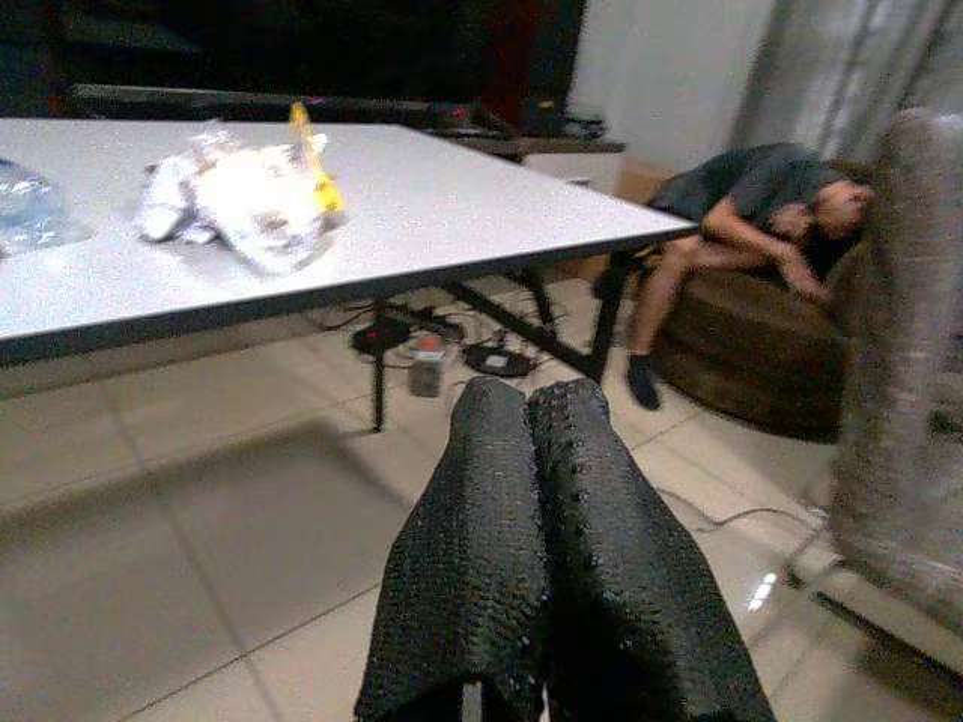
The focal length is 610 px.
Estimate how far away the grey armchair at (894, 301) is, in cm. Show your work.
Physical size ≈ 58.4 cm
Endpoints: (894, 118), (894, 593)
Size in the image = 593 - 118 = 475 px
Distance from the camera = focal length * physical size / size in the image = 610 * 58.4 / 475 = 75.0 cm
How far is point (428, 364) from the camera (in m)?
1.550
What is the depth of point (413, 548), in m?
0.061
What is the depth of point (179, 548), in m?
1.060
